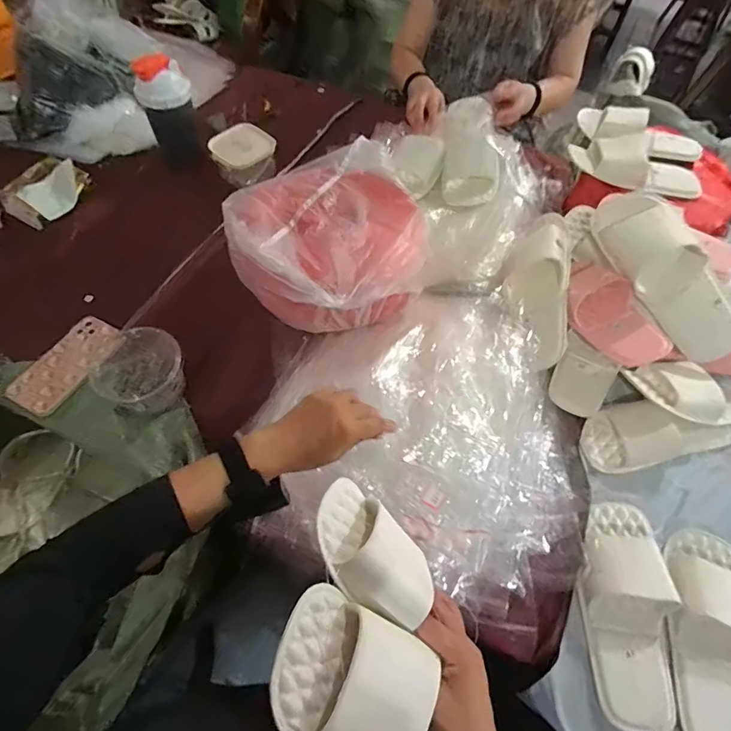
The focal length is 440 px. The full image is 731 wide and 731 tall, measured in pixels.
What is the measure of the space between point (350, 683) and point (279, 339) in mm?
468

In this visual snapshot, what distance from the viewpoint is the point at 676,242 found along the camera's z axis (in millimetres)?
622

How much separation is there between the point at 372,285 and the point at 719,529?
56.3 cm

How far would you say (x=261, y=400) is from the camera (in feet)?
2.063

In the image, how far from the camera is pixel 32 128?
2.905 ft

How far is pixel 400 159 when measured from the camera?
0.847 m

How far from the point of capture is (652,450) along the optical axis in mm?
602

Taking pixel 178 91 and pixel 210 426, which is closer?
pixel 210 426

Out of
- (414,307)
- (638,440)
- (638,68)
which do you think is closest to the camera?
(638,440)

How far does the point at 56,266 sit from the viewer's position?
83.0 centimetres

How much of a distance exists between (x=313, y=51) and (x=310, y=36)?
5.6 cm

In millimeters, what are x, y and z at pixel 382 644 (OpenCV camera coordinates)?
(13, 205, 324)

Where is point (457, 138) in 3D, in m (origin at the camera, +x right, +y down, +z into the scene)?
(0.176, -0.435, 0.844)

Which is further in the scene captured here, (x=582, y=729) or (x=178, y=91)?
(x=178, y=91)

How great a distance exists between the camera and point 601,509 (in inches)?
22.65

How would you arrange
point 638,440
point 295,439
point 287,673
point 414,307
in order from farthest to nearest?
point 414,307
point 638,440
point 295,439
point 287,673

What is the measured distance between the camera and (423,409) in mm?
584

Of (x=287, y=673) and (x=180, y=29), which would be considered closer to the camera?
(x=287, y=673)

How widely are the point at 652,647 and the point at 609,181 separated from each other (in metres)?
0.681

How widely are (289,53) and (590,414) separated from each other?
1.782 meters

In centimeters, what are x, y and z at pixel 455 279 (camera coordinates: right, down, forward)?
(15.2, -14.5, 74.5)

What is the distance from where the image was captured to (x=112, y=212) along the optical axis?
2.734ft

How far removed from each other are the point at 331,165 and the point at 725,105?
6.859 feet
